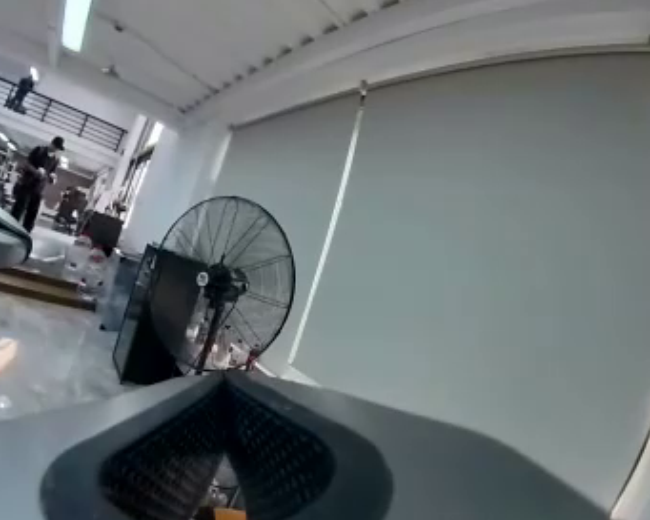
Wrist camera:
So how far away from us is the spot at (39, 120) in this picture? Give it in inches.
157.1 inches
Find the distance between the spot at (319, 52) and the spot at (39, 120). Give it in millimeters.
6939 millimeters
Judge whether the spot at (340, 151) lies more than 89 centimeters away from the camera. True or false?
true
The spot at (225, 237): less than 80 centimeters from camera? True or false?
false
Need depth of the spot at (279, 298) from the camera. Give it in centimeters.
118.3 centimeters
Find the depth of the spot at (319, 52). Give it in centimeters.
178.5 centimeters
